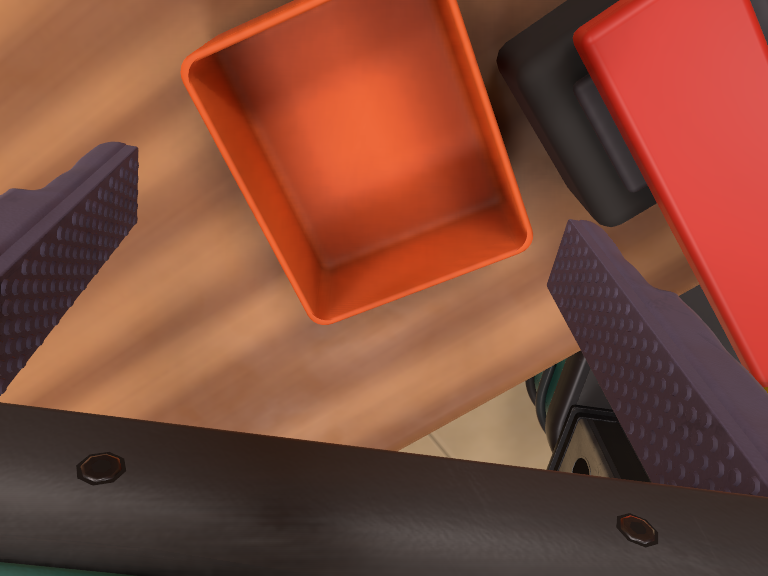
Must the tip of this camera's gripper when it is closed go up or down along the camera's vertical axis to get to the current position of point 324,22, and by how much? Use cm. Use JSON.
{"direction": "up", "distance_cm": 9.0}

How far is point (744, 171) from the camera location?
0.797 ft

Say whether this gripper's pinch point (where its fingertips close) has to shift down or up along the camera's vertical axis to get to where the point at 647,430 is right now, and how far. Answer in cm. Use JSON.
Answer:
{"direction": "down", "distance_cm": 5.1}

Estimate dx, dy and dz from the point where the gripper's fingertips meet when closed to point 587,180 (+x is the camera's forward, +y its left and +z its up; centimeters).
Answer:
(5.8, -8.8, 2.1)

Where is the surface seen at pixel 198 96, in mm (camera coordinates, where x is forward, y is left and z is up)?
(245, 67, 69)

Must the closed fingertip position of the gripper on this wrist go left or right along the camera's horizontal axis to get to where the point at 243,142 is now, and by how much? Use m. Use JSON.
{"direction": "left", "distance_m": 0.049}

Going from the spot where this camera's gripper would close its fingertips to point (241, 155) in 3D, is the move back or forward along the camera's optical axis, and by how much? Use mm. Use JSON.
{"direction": "forward", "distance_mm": 62}

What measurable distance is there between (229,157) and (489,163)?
12.1 centimetres

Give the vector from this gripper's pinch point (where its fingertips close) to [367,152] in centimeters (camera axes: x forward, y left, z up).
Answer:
(10.2, -0.1, 4.1)

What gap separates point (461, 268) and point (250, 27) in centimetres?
12.2

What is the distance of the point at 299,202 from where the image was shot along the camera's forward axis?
31.9 centimetres

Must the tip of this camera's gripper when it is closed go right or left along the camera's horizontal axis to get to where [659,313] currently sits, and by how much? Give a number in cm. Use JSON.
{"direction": "right", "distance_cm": 7.2}

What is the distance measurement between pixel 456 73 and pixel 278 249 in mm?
109

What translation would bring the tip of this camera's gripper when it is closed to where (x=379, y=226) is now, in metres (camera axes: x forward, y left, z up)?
(0.118, -0.007, 0.009)

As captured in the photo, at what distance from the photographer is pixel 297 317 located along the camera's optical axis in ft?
1.150

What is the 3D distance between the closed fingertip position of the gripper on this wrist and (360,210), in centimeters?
11.5

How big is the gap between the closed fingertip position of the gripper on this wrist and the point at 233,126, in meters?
0.095

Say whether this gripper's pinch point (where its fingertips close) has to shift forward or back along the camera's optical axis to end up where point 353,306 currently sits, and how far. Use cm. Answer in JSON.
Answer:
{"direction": "forward", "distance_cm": 8.3}

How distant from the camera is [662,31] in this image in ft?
0.722

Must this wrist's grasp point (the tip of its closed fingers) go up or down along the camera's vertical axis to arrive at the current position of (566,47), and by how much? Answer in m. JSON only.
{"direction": "up", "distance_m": 0.065}
